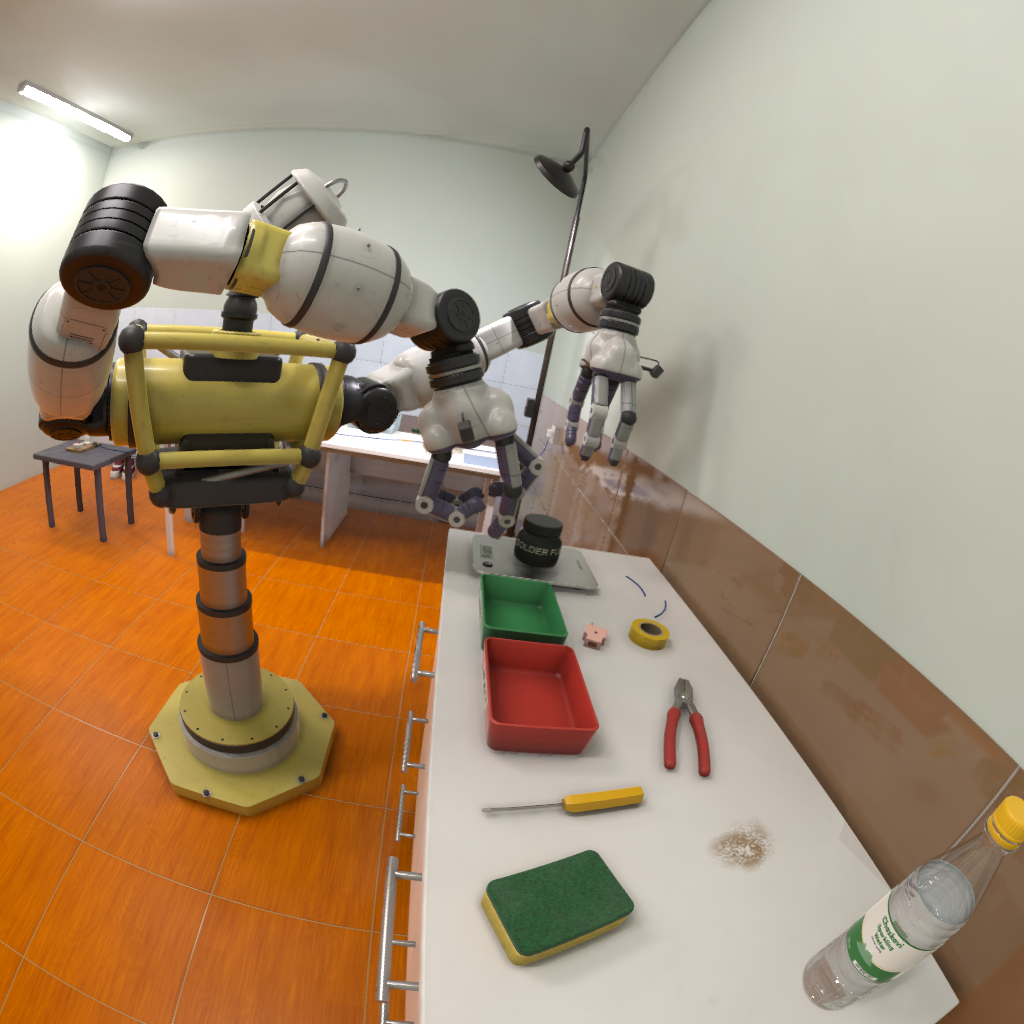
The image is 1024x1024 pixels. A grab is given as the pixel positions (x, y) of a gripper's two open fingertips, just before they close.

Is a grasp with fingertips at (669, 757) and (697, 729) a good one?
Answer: No

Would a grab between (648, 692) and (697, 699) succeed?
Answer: No

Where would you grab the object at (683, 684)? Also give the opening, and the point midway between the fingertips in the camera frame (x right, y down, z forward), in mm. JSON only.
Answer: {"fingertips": [[656, 720], [713, 756]], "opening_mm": 83, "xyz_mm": [199, 261, 492]}

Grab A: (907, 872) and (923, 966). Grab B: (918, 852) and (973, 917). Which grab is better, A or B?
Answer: A

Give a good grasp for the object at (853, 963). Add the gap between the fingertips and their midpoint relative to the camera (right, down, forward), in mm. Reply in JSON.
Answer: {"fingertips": [[887, 878], [946, 955]], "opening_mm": 84, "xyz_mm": [273, 273, 158]}

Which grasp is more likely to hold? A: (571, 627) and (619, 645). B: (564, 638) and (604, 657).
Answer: A

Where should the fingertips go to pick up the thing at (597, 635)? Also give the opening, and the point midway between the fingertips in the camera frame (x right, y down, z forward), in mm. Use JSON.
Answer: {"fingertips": [[575, 634], [611, 645]], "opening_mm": 55, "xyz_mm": [117, 184, 674]}

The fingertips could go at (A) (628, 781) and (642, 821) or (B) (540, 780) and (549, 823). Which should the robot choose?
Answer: A

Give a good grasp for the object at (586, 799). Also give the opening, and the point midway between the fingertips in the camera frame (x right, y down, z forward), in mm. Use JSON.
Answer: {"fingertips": [[588, 787], [609, 825]], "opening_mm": 48, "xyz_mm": [80, 271, 384]}

